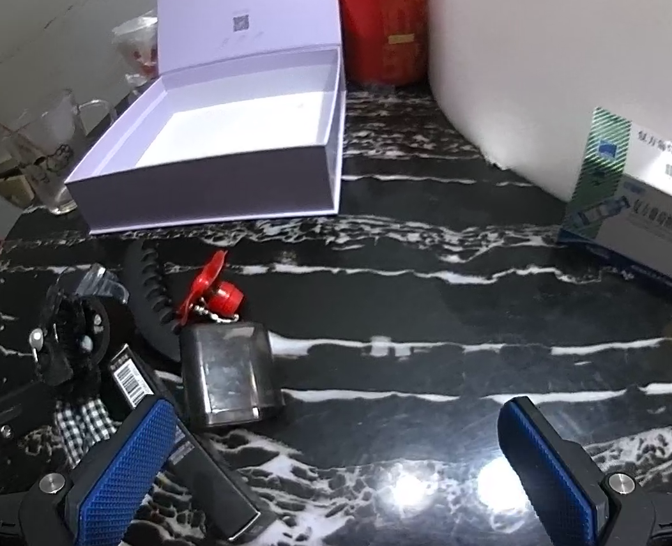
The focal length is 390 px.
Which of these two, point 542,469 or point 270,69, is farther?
point 270,69

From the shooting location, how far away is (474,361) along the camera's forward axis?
0.649ft

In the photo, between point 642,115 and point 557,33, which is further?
point 557,33

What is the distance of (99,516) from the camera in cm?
6.1

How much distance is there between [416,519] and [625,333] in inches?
6.54

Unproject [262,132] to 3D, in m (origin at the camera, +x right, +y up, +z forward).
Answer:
(-0.074, 0.142, 0.375)

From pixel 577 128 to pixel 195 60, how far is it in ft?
1.332

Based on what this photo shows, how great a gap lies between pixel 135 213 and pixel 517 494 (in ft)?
1.066

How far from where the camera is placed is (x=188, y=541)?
0.480ft

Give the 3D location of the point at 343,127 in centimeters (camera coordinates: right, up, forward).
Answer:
(0.8, 14.1, 36.4)

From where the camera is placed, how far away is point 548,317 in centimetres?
20.9

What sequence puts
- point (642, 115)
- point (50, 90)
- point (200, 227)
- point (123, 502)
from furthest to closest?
point (50, 90)
point (200, 227)
point (642, 115)
point (123, 502)

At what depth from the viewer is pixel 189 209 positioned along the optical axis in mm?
286

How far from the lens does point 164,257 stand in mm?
276

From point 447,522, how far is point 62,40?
0.938m

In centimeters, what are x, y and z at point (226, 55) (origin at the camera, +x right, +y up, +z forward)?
(-12.7, 25.3, 39.5)

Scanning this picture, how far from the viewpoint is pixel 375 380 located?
7.76 inches

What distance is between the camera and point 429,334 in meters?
0.212

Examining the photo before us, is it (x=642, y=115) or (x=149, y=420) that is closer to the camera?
(x=149, y=420)

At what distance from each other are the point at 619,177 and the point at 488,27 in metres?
0.158

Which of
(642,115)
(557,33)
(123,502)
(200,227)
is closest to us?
(123,502)

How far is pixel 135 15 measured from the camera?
0.535 metres

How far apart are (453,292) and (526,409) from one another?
0.137 metres
